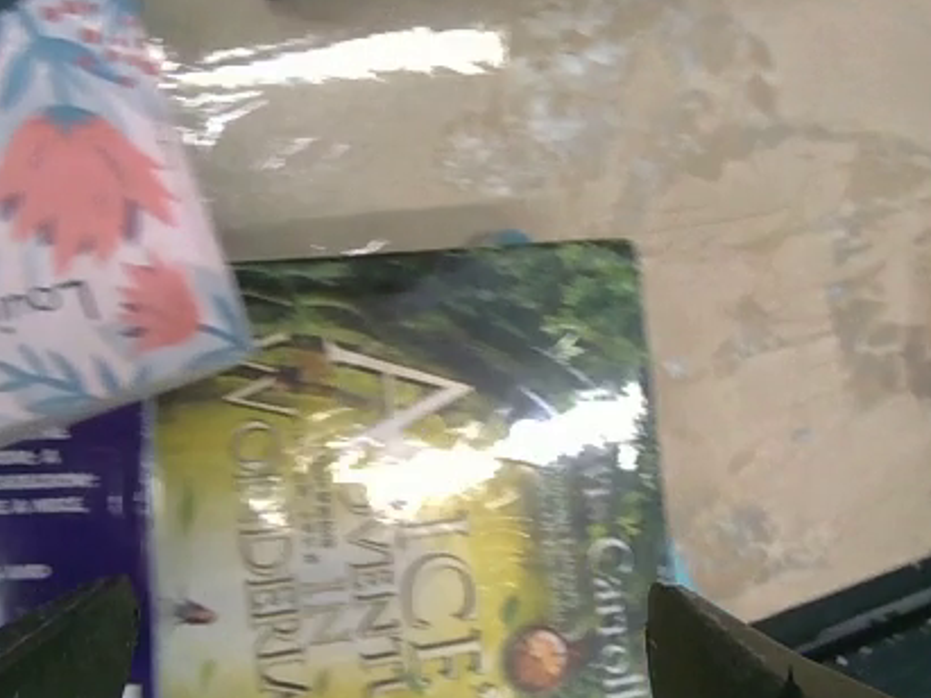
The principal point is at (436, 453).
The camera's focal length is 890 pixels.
**Question:** Relative to the camera, where is the green-gold book? Axes are x right, y down, z forward; units are mm.
**Answer:** (-5, 20, 215)

